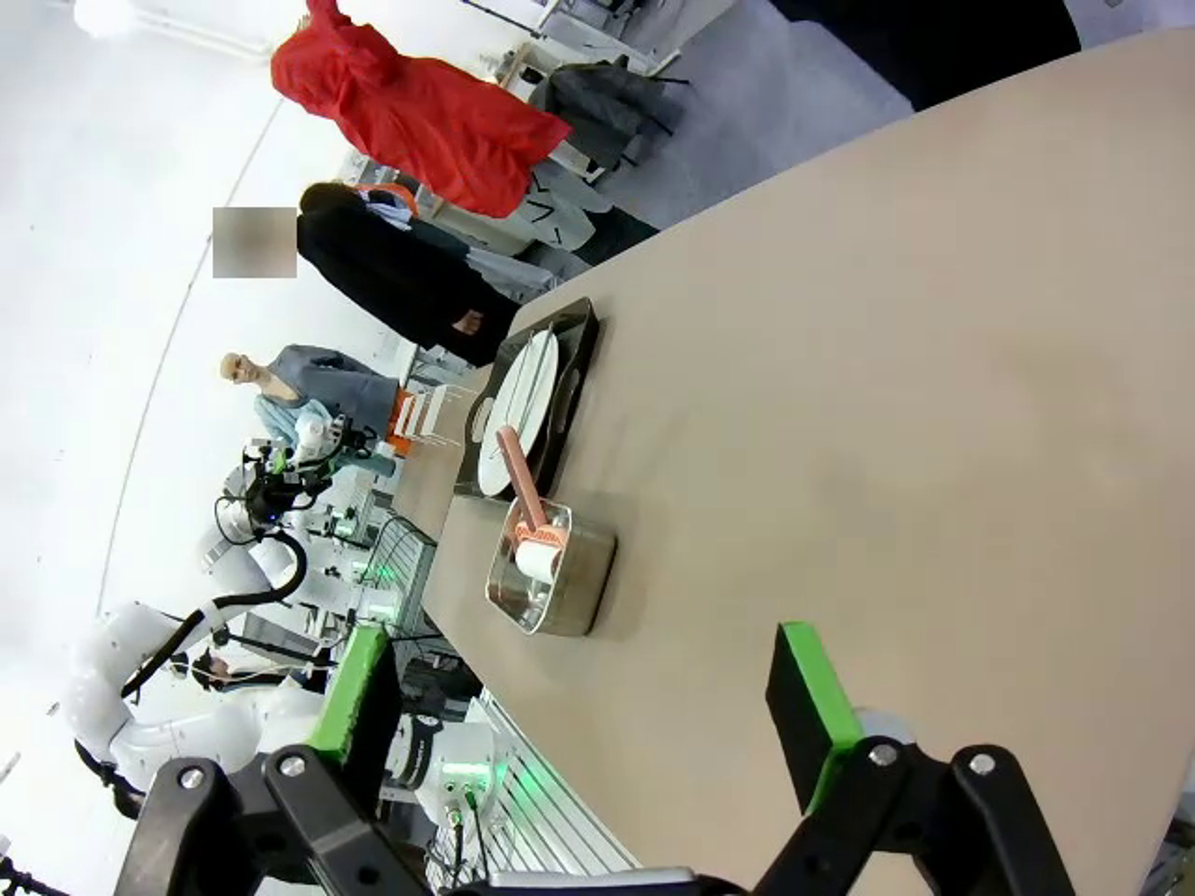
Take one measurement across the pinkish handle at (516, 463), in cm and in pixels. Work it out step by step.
Physical size ≈ 10.6 cm
Edges: (503, 426), (538, 526)
Size in the image = √((538 − 503)² + (526 − 426)²) = 106 px
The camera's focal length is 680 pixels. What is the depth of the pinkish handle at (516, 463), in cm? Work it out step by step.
Distance from the camera = focal length × physical size ÷ size in the image = 680 × 10.6 ÷ 106 = 68.0 cm
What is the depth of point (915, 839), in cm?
8.6
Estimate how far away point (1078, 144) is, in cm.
29.2
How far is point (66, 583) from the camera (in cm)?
353.6
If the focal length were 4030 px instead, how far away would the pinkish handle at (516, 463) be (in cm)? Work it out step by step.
Distance from the camera = focal length × physical size ÷ size in the image = 4030 × 10.6 ÷ 106 = 403.0 cm
